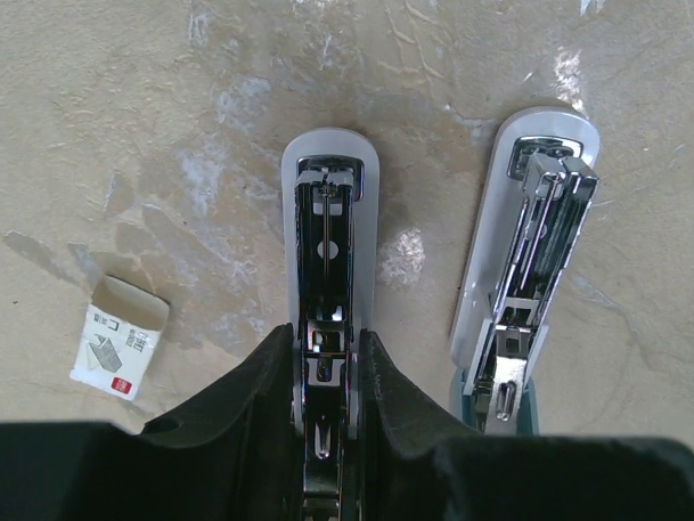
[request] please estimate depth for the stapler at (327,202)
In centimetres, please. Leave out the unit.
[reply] 12.3
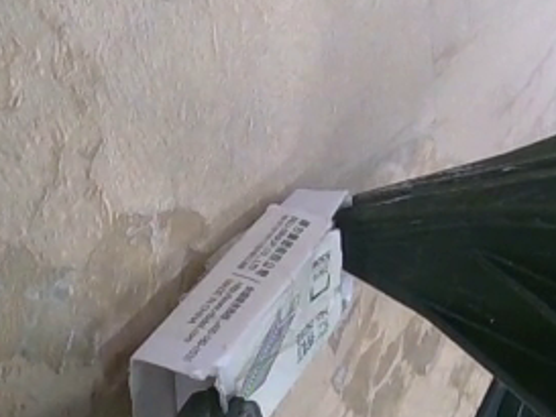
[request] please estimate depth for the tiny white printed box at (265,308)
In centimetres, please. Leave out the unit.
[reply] 14.6
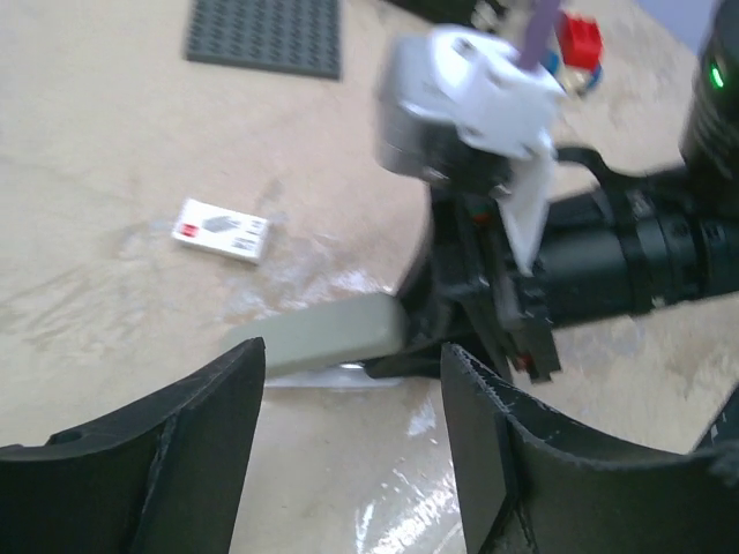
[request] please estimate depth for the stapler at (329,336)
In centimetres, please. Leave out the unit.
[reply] 21.9
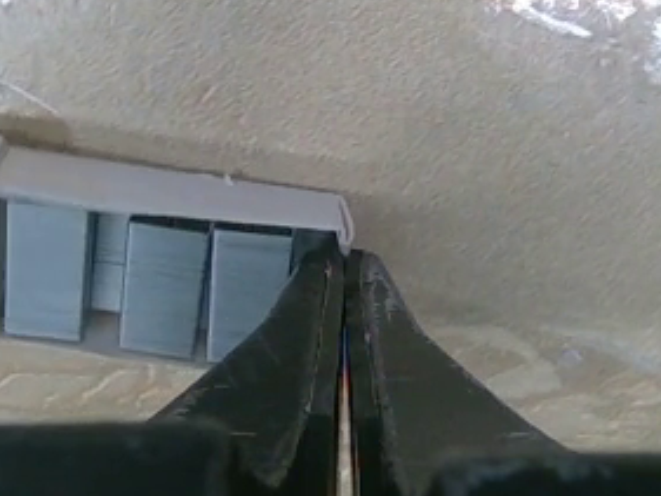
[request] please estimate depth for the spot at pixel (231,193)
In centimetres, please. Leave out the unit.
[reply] 14.7
